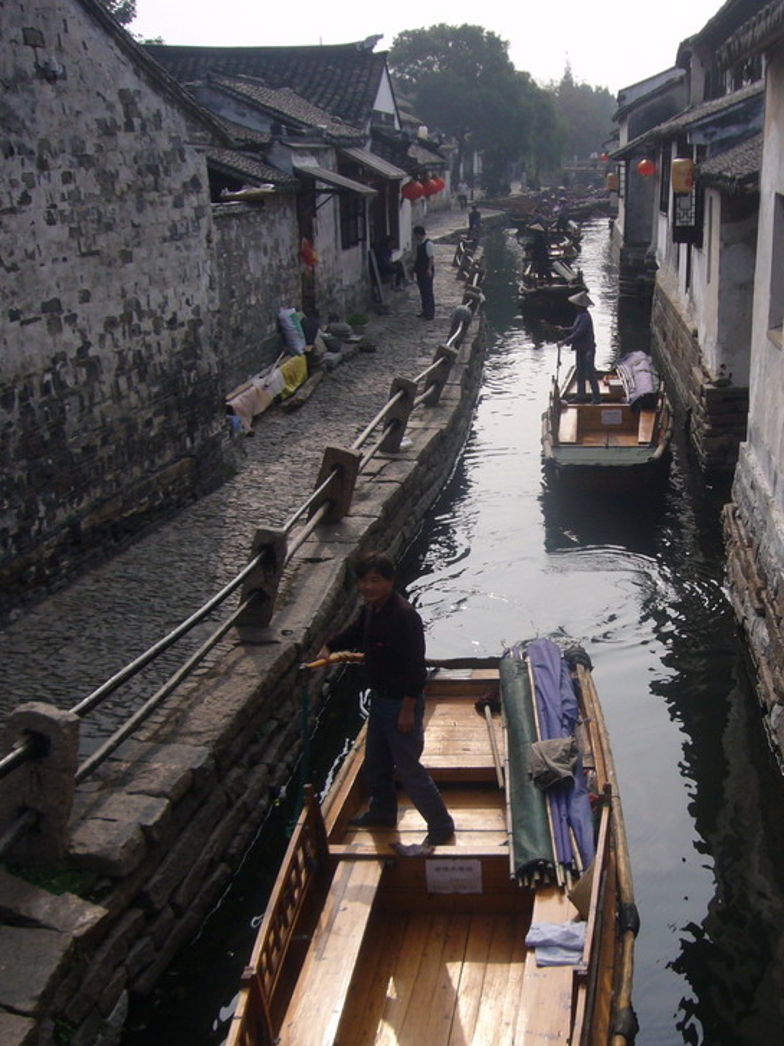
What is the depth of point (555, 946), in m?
6.20
